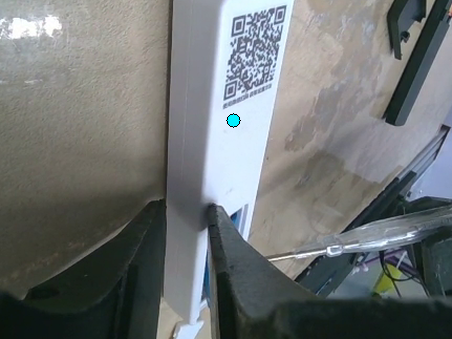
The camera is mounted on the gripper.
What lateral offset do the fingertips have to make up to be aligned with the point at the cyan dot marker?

right: 1.6 cm

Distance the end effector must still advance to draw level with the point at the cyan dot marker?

about 1.2 cm

